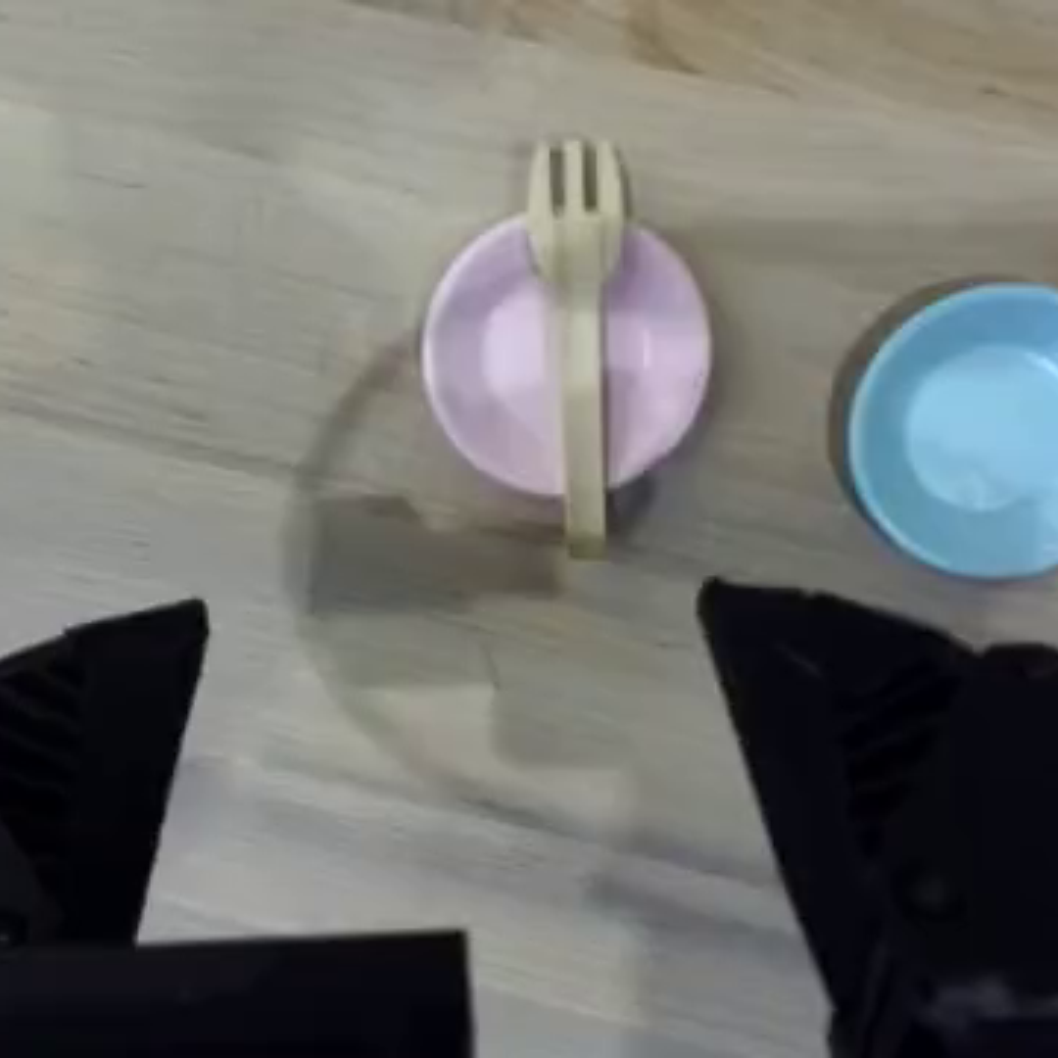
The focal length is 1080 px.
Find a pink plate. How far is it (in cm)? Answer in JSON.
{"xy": [492, 371], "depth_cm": 30.5}
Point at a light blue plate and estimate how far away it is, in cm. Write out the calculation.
Location: (1000, 427)
Edge pixels: (994, 280), (994, 580)
Apparent size = 580 − 280 = 300 px
Physical size ≈ 8.1 cm
Depth = focal length × physical size ÷ apparent size = 1080 × 8.1 ÷ 300 = 29.2 cm
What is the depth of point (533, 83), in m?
0.295
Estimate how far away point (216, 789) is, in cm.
34.2
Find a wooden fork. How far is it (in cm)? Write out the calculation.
Location: (577, 324)
Edge pixels: (577, 139), (577, 556)
Apparent size = 556 − 139 = 417 px
Physical size ≈ 11.6 cm
Depth = focal length × physical size ÷ apparent size = 1080 × 11.6 ÷ 417 = 30.0 cm
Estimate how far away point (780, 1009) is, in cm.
33.5
